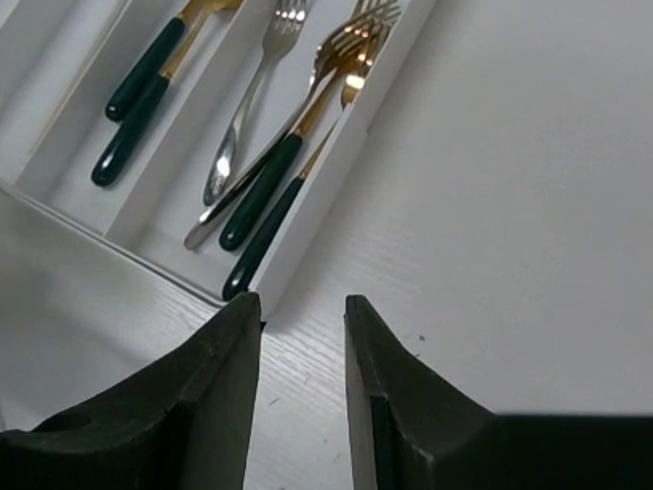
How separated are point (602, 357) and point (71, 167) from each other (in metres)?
0.347

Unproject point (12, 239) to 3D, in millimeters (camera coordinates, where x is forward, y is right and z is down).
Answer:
(428, -216, -4)

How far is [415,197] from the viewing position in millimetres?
364

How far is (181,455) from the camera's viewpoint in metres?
0.074

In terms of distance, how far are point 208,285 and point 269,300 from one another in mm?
44

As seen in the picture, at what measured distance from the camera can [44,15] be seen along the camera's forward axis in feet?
1.476

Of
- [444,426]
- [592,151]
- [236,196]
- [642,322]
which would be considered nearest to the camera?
[444,426]

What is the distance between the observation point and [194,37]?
0.419 m

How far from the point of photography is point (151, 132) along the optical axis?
416mm

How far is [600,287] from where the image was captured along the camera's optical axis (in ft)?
1.070

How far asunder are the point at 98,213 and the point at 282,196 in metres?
0.128

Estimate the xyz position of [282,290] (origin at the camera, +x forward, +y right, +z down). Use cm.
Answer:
(36.1, -2.5, 2.6)

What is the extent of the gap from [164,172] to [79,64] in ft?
0.423

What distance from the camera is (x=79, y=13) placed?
0.464 m

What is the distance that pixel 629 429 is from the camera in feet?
0.111

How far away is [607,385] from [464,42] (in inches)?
8.41

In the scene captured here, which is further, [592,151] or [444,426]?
[592,151]

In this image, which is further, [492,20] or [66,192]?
[66,192]

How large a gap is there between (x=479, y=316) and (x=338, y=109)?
0.150m

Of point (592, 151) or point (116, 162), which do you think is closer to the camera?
point (592, 151)

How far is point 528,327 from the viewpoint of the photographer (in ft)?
1.082

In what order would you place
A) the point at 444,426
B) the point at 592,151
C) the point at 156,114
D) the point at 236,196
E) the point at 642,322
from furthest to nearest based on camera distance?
1. the point at 156,114
2. the point at 236,196
3. the point at 592,151
4. the point at 642,322
5. the point at 444,426

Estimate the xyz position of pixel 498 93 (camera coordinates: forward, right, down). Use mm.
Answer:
(369, 102, -90)
